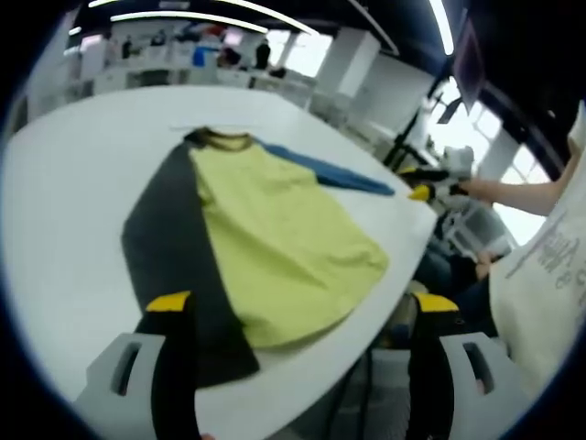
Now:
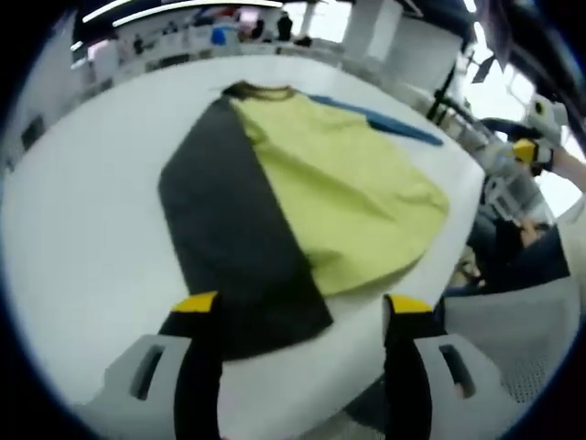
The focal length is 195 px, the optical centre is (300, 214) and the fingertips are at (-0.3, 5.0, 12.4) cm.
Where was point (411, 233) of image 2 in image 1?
[339, 294]
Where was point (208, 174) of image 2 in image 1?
[162, 233]
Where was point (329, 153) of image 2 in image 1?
[271, 215]
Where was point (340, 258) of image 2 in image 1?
[266, 322]
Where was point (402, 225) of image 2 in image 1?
[331, 287]
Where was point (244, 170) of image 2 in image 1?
[191, 232]
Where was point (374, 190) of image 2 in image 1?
[307, 254]
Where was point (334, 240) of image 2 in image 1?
[263, 306]
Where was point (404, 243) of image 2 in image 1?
[330, 305]
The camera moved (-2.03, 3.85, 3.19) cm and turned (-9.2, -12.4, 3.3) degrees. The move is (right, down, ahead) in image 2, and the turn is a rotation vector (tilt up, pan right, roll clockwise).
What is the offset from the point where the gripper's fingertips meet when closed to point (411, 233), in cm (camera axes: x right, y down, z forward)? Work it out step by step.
In image 1: (339, 294)
Lens distortion: too large to triangulate
Depth: about 18.8 cm
Right of the camera: about 12.1 cm
Down from the camera: about 2.1 cm
Offset = (right, down, depth) - fingertips = (12.1, 2.1, 18.8) - (-0.3, 5.0, 12.4) = (12.4, -2.9, 6.4) cm
Would closing now pinch that exact spot? no
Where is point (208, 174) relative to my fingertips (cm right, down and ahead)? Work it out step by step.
In image 1: (162, 233)
Lens distortion: too large to triangulate
Depth: about 17.9 cm
Right of the camera: about -9.4 cm
Down from the camera: about -4.0 cm
Offset = (right, down, depth) - fingertips = (-9.4, -4.0, 17.9) - (-0.3, 5.0, 12.4) = (-9.1, -9.0, 5.5) cm
Would closing now pinch that exact spot? no
